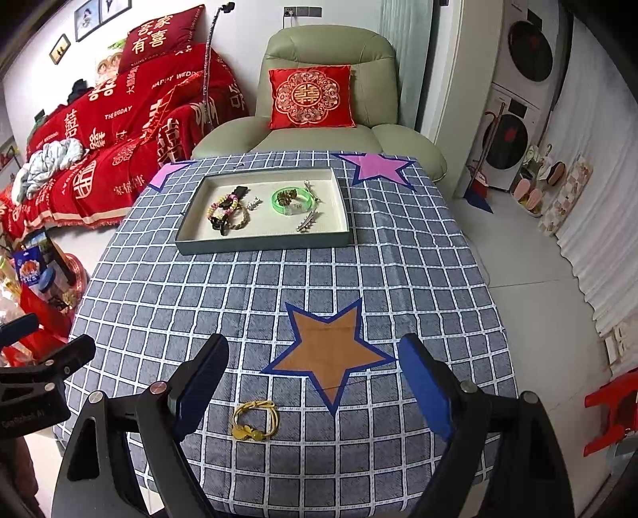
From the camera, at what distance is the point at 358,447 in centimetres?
22.5

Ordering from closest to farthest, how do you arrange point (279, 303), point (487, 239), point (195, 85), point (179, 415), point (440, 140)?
point (179, 415) < point (279, 303) < point (195, 85) < point (440, 140) < point (487, 239)

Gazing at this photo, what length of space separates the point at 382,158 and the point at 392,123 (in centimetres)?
75.8

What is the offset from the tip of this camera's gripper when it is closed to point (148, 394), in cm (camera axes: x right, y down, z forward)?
(-6.2, 0.9, -6.2)

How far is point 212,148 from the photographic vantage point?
80.5 cm

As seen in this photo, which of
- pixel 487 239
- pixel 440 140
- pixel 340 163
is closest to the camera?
pixel 340 163

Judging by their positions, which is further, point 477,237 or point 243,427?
point 477,237

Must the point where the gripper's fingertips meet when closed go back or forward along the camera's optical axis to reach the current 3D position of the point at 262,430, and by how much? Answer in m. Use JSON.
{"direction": "forward", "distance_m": 0.107}

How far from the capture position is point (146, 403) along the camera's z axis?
0.063m

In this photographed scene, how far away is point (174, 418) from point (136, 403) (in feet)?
0.057

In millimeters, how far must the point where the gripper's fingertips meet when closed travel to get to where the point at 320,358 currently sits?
180

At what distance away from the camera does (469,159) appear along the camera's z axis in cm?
130.2

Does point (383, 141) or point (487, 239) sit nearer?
point (383, 141)

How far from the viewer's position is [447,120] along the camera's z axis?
3.167 ft

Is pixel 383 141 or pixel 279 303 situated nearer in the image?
pixel 279 303

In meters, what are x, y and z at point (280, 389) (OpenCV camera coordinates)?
(-0.039, 0.141, 0.268)

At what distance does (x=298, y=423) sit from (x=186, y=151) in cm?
113.2

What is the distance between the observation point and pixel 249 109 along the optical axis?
149.5cm

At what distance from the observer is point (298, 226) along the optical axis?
42.8cm

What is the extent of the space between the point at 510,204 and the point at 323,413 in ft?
7.490

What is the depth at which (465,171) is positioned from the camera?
1.311m

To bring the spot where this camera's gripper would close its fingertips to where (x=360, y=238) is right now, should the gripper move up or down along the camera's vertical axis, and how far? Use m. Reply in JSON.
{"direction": "up", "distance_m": 0.096}

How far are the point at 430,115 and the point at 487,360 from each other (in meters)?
1.333

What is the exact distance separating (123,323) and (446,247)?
586mm

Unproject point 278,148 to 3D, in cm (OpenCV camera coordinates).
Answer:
(-13.2, -47.1, 84.4)

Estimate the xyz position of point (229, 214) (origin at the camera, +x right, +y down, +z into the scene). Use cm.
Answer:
(-15.6, -10.9, 43.1)

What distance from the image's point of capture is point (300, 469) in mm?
209
